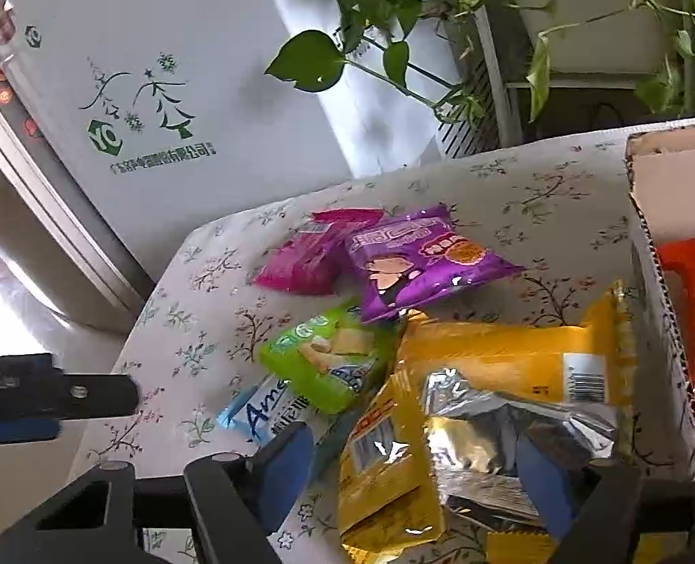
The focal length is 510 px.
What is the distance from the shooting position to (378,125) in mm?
476

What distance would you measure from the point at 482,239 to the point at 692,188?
15.0cm

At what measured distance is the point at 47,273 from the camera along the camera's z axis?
958mm

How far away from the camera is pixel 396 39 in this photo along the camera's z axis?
0.480 meters

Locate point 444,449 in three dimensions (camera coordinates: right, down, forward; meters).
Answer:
(0.037, 0.065, 0.190)

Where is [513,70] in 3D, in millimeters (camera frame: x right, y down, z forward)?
(203, -273, 590)

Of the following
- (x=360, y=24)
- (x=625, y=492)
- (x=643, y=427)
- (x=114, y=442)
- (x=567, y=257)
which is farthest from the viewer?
(x=360, y=24)

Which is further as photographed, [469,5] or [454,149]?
[454,149]

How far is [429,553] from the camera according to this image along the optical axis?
0.203m

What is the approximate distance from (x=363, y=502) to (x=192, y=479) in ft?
0.391

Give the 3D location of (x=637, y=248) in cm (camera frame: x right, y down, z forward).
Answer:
(14.4, -1.9, 22.9)

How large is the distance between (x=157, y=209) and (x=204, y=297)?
0.988ft

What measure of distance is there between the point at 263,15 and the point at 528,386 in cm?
33.2

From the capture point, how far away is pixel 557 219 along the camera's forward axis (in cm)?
32.5

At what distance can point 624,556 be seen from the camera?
0.180 ft

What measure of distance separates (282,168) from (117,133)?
0.244 meters

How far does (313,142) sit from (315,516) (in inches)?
12.59

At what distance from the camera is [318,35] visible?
319mm

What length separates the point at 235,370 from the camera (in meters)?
0.335

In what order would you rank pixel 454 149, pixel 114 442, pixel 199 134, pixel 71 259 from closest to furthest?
pixel 114 442 < pixel 199 134 < pixel 454 149 < pixel 71 259

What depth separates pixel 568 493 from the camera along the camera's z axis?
3.31 inches

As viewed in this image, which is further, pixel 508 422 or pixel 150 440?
pixel 150 440

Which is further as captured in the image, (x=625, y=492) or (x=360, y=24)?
(x=360, y=24)
